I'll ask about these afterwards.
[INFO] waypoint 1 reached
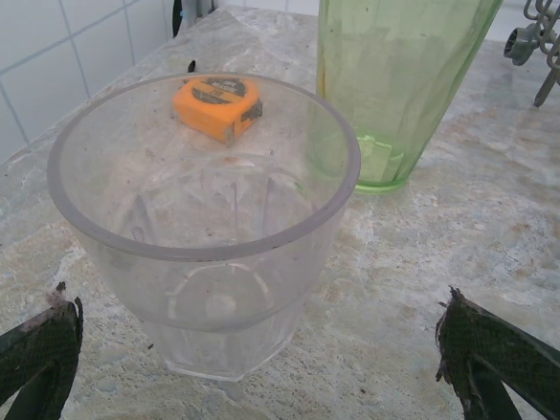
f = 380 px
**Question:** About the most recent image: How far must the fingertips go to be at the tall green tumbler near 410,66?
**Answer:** 12.6 centimeters

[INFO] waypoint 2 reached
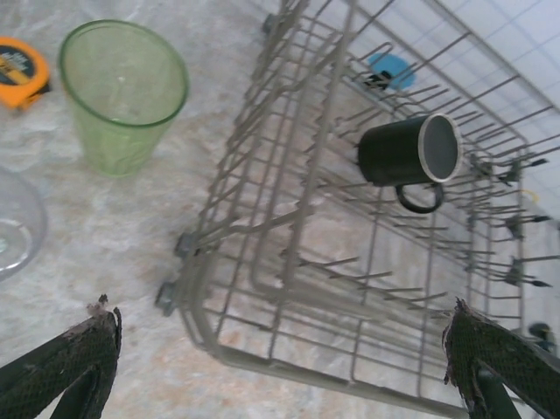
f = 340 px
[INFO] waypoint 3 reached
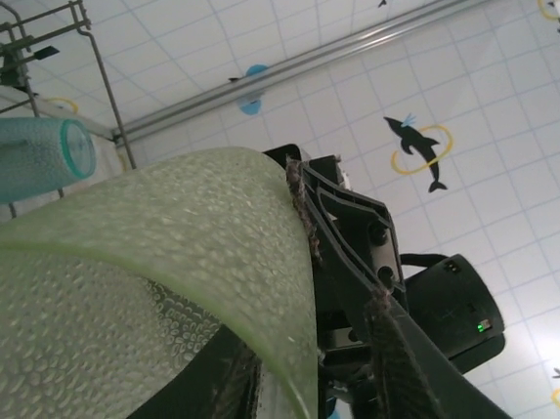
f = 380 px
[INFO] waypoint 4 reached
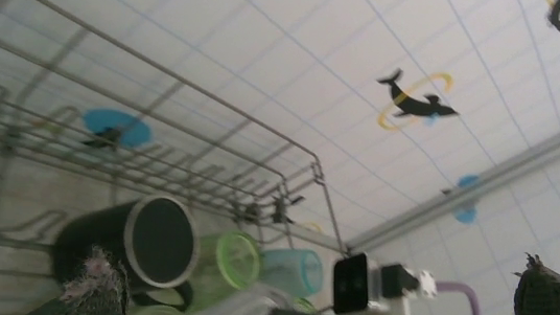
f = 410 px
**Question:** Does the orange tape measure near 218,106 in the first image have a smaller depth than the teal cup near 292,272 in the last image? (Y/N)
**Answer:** Y

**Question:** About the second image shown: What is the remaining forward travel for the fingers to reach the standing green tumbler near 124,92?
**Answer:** 22.9 centimeters

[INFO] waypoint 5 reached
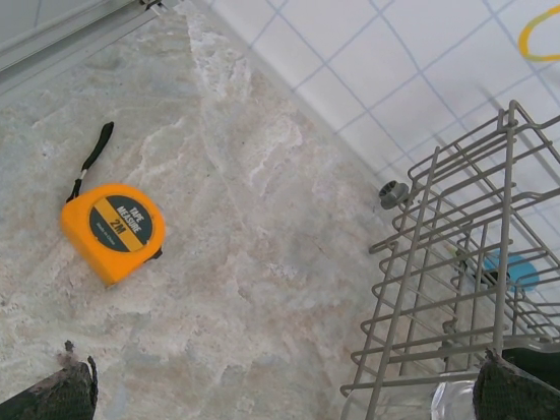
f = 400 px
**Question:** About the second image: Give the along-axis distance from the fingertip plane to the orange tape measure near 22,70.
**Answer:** 26.7 centimeters

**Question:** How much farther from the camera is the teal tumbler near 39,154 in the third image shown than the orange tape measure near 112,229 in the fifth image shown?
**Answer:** 4.7 centimeters

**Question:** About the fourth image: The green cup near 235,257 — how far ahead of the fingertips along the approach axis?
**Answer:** 26.0 centimeters

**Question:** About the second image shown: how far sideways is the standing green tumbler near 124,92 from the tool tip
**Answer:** 13.2 centimeters to the left

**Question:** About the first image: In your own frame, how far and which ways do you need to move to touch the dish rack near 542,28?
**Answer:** 25.6 centimeters to the right, 5.0 centimeters up and 29.7 centimeters forward

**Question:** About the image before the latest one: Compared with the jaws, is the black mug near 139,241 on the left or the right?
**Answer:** left

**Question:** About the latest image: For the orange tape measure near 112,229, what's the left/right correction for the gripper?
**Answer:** 11.1 centimeters to the left

